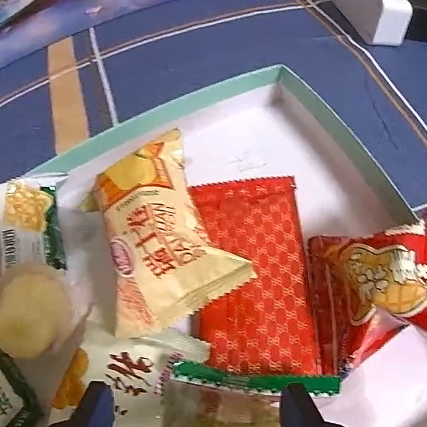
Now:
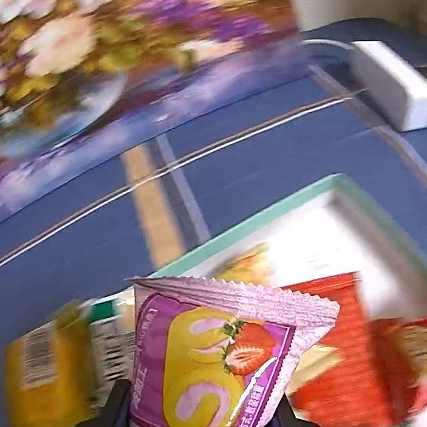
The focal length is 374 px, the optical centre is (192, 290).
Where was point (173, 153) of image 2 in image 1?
[100, 44]
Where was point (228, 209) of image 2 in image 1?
[148, 98]
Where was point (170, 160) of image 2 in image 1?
[97, 50]
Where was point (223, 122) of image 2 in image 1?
[163, 16]
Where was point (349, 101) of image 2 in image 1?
[312, 8]
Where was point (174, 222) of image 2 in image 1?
[85, 112]
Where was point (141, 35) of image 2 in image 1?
out of view
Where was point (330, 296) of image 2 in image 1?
[255, 199]
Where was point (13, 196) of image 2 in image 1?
out of view
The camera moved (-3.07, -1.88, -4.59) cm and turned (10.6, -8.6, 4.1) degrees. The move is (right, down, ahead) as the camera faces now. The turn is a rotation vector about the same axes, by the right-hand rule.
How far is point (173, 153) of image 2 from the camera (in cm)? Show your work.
Match in image 1: (100, 44)
Lens distortion: too large to triangulate
Estimated depth: about 36.7 cm
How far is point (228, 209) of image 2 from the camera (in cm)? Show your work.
Match in image 1: (148, 98)
Lens distortion: too large to triangulate
Estimated depth: about 31.1 cm
